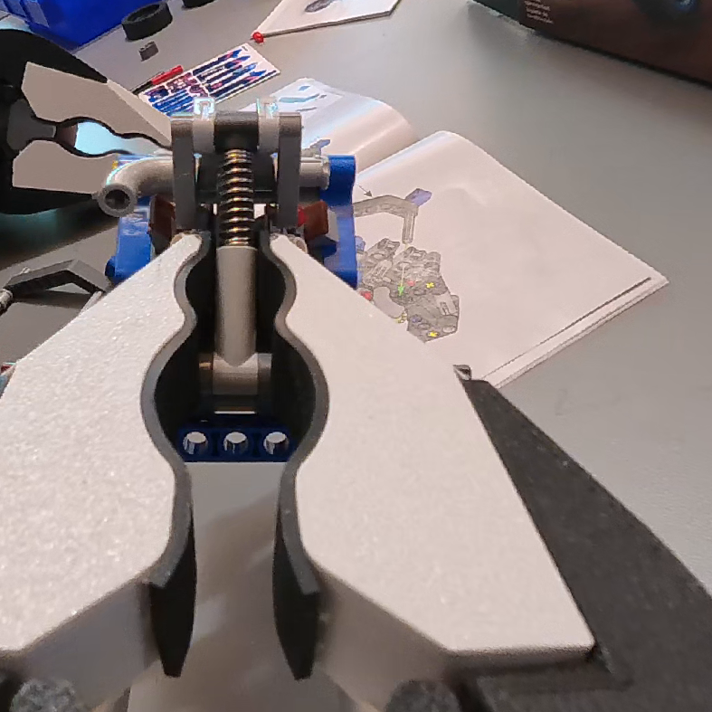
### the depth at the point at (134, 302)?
~10.4 cm

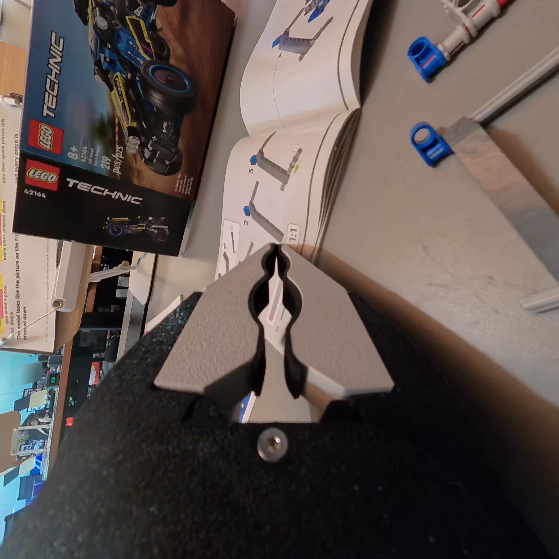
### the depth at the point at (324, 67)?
~12.2 cm

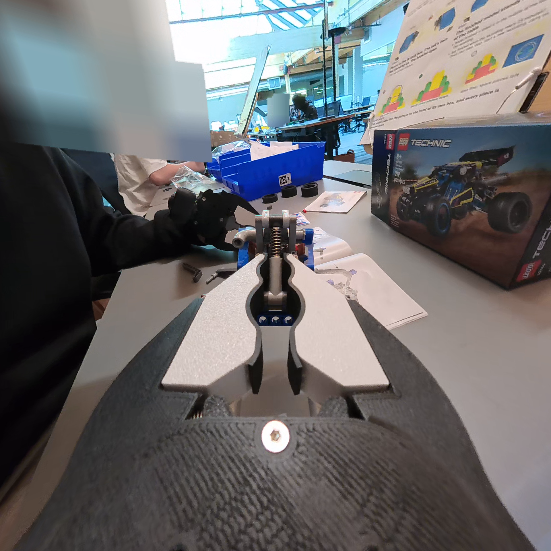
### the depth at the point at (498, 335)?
~19.3 cm

